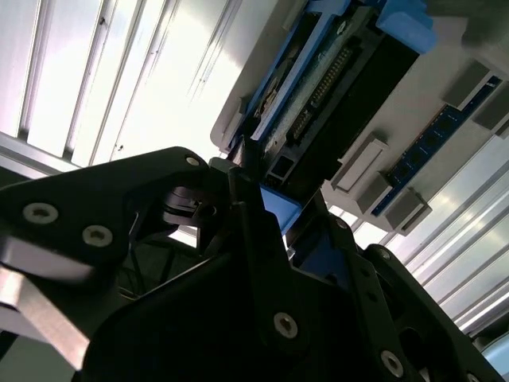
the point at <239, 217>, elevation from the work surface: 7.5 inches
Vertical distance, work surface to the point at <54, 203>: 8.2 inches
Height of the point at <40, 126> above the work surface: 0.0 inches
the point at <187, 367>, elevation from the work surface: 9.1 inches
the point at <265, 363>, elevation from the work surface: 9.0 inches
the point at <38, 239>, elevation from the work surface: 8.6 inches
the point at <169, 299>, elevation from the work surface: 8.6 inches
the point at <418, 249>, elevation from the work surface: 0.0 inches
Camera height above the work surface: 10.4 inches
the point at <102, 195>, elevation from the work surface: 7.8 inches
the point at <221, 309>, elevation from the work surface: 8.6 inches
